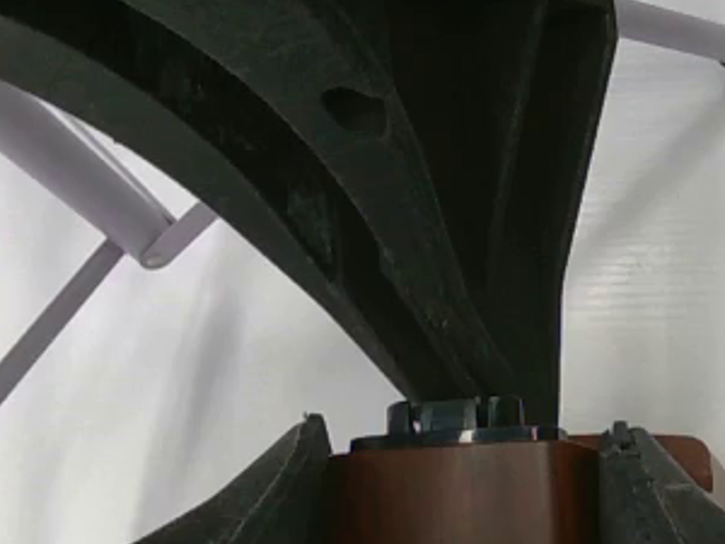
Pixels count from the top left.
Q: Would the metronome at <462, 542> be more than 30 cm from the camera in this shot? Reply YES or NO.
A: NO
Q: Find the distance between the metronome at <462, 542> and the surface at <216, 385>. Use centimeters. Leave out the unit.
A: 27.1
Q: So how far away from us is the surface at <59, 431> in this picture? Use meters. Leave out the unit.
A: 0.405
